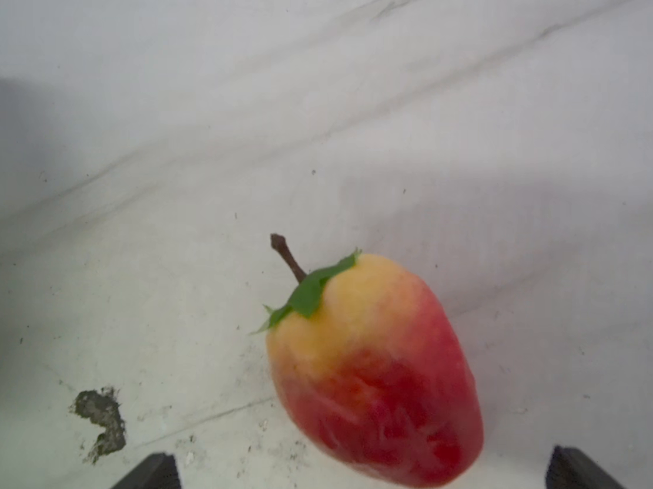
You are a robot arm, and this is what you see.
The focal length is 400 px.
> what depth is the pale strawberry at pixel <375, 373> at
Looks like 10.7 cm.
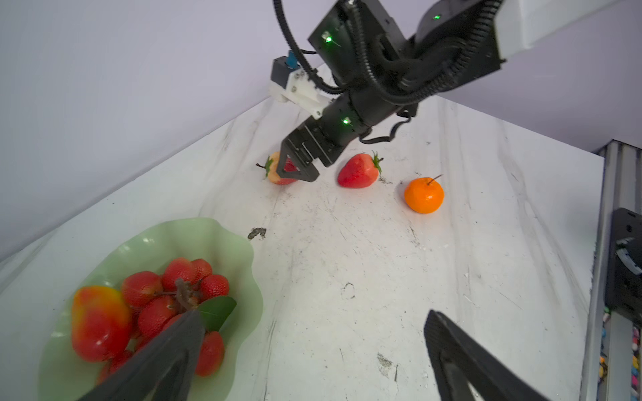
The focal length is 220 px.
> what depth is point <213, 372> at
Looks like 24.1 cm.
